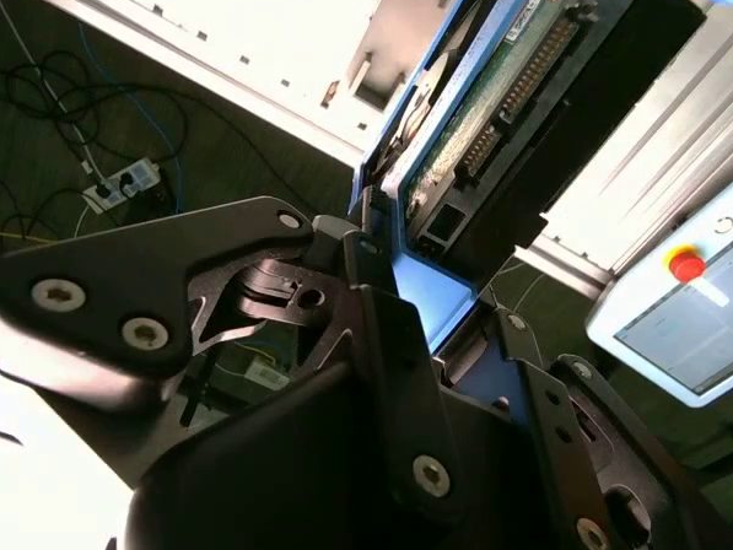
Find the depth of the teach pendant @ x=704, y=307. Report lengths in mm.
=> 518
How far is the point at x=203, y=37 from me, looking through this camera, in mm?
=> 421
More than 72 mm between the camera and the disk @ x=501, y=86? True or false?
=> true
Depth estimate for the point at x=409, y=443, please. Report lengths in mm.
=> 70
Judging from the image, how far is the disk @ x=501, y=86 from the teach pendant @ x=704, y=307, in mm?
=> 524
Tell me how far into the scene the point at x=228, y=287 sits, measured from the camera. Report lengths in mm.
=> 108
What's the depth of the point at x=227, y=209 in this frame, in mm?
=> 104
If you measured straight from the point at x=409, y=443 to the point at x=325, y=162 with a ruler, what would you get, in mm?
=> 1318
